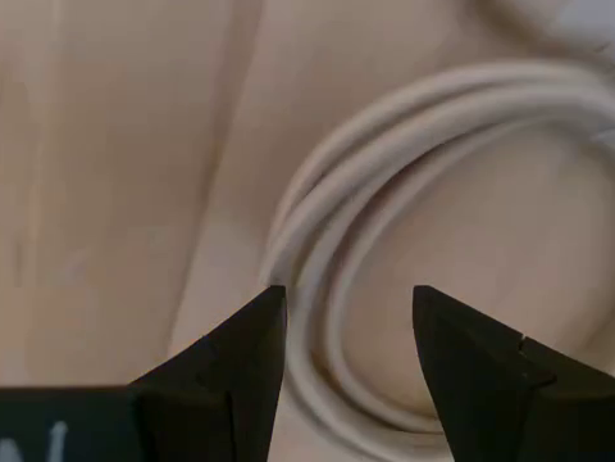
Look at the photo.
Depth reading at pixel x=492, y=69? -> 0.107m, roughly.
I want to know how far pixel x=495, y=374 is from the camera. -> Close to 0.066m.
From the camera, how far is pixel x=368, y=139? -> 0.113m from the camera.
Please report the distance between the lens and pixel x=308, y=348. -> It's 0.139m away.
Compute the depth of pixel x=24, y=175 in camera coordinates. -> 0.120m, roughly.
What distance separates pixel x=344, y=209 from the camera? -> Close to 0.120m.
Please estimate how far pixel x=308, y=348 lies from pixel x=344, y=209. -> I'd say 0.050m.
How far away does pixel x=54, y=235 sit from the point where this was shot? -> Around 0.127m.
